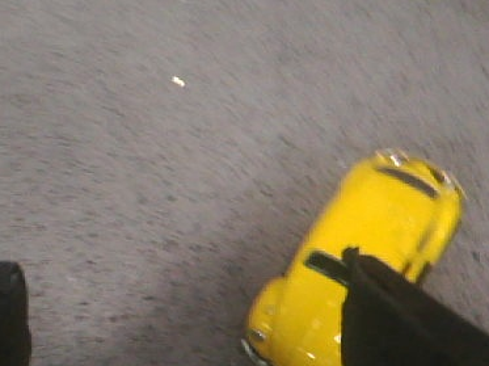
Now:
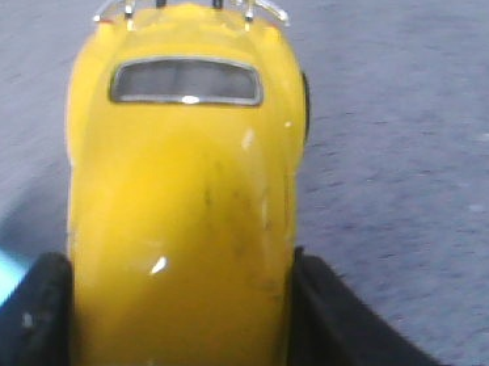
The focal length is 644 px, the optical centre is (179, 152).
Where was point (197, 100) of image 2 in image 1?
moved
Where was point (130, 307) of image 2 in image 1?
moved
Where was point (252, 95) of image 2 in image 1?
moved
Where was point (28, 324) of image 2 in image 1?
on the gripper
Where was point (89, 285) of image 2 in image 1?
moved
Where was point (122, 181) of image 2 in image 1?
moved
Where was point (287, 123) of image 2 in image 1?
moved
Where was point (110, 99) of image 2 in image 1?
moved
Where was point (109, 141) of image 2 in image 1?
moved
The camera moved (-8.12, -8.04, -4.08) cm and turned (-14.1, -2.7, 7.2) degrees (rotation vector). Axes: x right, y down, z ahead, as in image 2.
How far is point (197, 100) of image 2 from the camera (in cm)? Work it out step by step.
In image 1: it moved, so can't triangulate
Depth by eye ~ 10.3 cm
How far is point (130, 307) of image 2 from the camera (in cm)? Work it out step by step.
In image 1: it moved, so can't triangulate
Depth by eye ~ 9.4 cm
